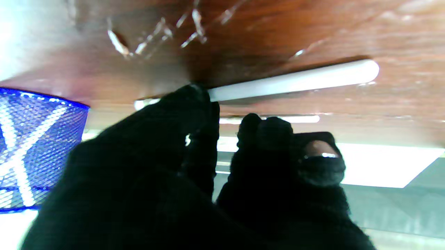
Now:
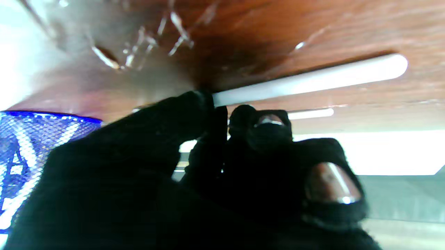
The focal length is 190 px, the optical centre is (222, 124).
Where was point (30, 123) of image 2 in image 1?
[15, 102]
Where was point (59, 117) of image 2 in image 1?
[47, 98]
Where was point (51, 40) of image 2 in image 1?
[70, 20]
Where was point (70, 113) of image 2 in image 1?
[59, 96]
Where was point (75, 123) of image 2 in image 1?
[63, 106]
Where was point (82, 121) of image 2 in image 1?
[70, 105]
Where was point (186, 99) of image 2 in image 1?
[188, 92]
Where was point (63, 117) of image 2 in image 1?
[51, 99]
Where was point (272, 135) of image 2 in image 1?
moved
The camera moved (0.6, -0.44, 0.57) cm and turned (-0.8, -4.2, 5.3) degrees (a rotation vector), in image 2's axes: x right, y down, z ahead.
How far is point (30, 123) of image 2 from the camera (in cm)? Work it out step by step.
Match in image 1: (15, 102)
Lens distortion: too large to triangulate
Depth ≈ 16.8 cm
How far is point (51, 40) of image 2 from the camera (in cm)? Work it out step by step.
Match in image 1: (70, 20)
Lens distortion: small
Without the rotation = (70, 20) rotated by (0.8, 4.2, -5.3) degrees = (82, 36)
Shift in x = 82 - 51 = 31 px
Pixels from centre = 82 - 222 = -140 px
Depth = (focal length · move right - pixels from centre · move ahead) / shift = (190 · 0.6 - (-140) · 0.57) / 31 = (114 - (-79.8)) / 31 = 193.8 / 31 = 6.3 cm
